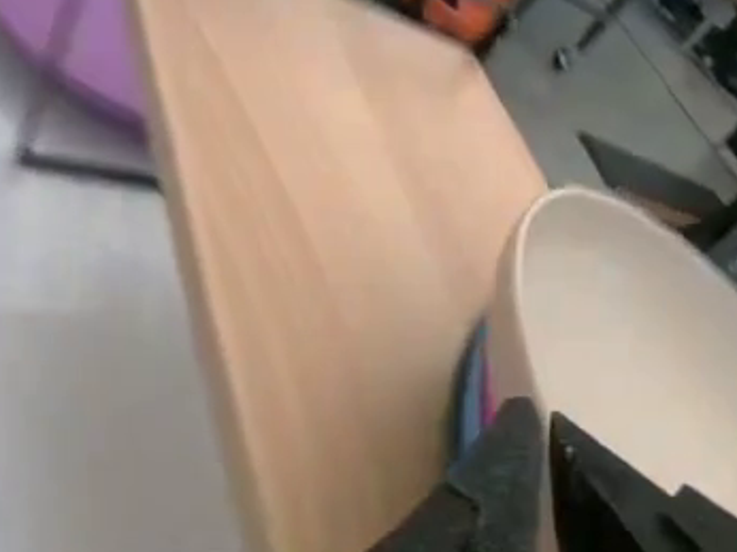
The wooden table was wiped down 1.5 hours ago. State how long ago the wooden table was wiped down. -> 1.5 hours ago
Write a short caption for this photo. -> Cream container on a wooden table
Quick one: lateral offset from the jaws to the point at 635,344 in m? -> 0.048 meters right
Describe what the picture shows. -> A blurry close-up shows a cream-coloured, rounded container at a dark gripper, above a light wooden tabletop.
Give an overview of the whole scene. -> A light wooden table runs through the middle of a blurry, tilted view, with a cream-coloured container and dark gripper parts at the lower right. Something blue and pink is partly hidden behind the container. Around the table is a grey floor, with a purple rounded object at the upper left and an orange object and dark items in the background.
How far past the fingertips, in the pointing direction, is the point at 635,344 in m? -> 0.123 meters
